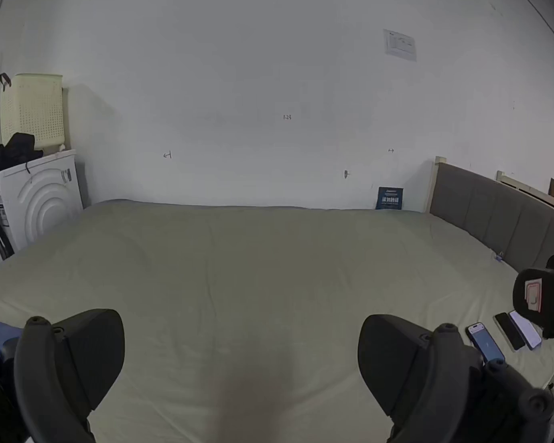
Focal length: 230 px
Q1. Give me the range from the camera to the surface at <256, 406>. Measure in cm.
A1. About 29 cm.

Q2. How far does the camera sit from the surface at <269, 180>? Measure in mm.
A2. About 1196 mm.

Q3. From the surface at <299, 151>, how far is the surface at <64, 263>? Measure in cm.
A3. About 115 cm.

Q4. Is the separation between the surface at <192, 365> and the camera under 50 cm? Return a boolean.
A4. True

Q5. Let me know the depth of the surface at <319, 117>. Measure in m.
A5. About 1.09 m.

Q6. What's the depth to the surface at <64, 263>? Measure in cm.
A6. About 52 cm.

